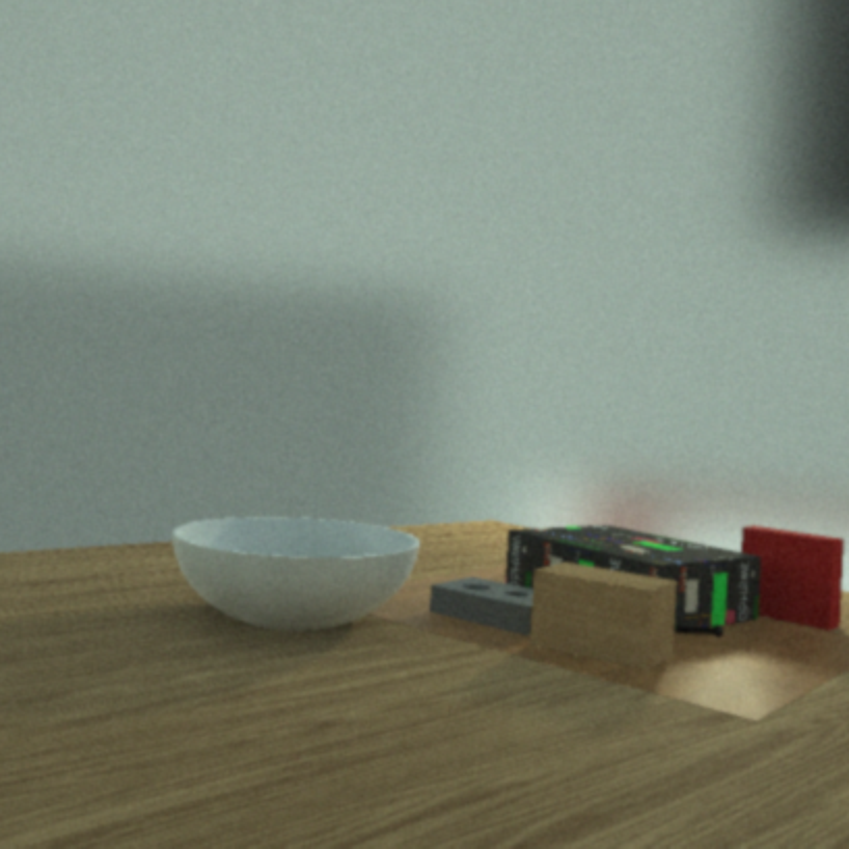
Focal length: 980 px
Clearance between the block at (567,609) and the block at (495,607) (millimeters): 11
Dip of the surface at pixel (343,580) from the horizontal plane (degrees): 72
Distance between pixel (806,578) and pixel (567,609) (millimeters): 272
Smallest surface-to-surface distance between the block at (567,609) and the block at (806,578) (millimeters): 201
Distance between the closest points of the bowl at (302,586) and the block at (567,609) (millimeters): 93
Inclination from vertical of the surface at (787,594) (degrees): 0
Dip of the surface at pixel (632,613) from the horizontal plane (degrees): 90
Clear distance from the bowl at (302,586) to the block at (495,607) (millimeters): 33
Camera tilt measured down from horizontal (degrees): 2
